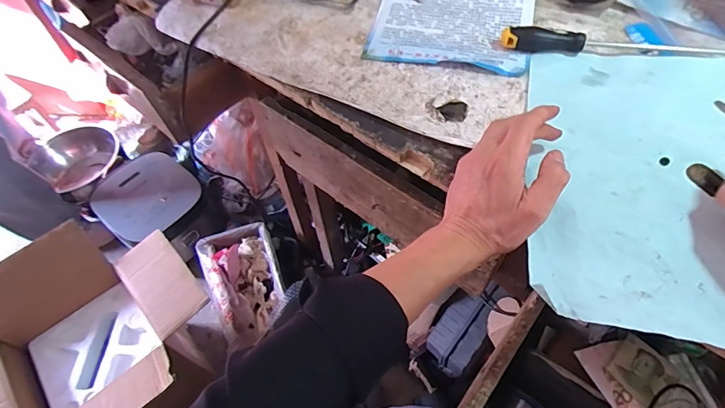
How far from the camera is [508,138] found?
1.159 ft

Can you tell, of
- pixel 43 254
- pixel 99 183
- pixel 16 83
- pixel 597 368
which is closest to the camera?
pixel 597 368

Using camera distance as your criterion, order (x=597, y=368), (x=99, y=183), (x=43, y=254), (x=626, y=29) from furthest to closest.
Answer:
(x=99, y=183) → (x=43, y=254) → (x=626, y=29) → (x=597, y=368)

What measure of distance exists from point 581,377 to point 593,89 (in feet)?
1.03

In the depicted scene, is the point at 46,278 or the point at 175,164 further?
the point at 175,164

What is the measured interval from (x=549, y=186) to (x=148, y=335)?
2.630 ft

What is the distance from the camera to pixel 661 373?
0.42 metres

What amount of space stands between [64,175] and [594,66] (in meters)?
1.37

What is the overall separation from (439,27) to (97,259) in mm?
799

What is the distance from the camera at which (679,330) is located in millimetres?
317

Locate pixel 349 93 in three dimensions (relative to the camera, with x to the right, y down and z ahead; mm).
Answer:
(-15, -131, 490)

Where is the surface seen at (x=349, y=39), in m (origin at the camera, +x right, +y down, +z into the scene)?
(-0.017, -0.220, 0.549)

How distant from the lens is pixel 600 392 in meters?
0.41

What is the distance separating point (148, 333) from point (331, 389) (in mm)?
680

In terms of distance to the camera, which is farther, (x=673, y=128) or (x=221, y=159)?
(x=221, y=159)

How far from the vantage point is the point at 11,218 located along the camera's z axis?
3.579ft

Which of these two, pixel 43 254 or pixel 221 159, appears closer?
pixel 43 254

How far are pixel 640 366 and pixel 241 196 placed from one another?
105.6cm

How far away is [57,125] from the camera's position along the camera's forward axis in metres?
1.44

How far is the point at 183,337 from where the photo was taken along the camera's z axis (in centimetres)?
100.5

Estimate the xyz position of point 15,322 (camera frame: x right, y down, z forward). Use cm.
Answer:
(-66.4, 22.8, 78.9)

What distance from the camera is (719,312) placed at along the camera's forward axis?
1.062 ft

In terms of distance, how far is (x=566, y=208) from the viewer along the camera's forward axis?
378mm
